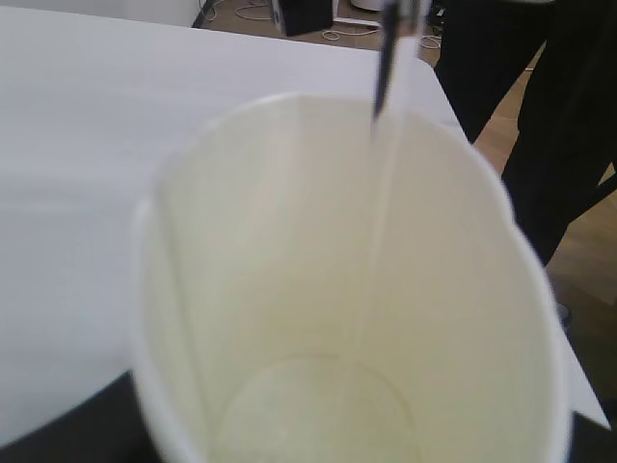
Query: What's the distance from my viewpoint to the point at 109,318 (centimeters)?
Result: I'd say 19.0 centimeters.
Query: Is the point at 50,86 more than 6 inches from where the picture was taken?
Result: yep
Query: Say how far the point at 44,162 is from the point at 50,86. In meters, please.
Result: roughly 0.091 meters
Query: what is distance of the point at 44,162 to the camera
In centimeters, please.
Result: Close to 26.0 centimeters.
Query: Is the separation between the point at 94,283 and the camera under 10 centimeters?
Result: nope
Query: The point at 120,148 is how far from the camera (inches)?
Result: That's 11.0 inches.
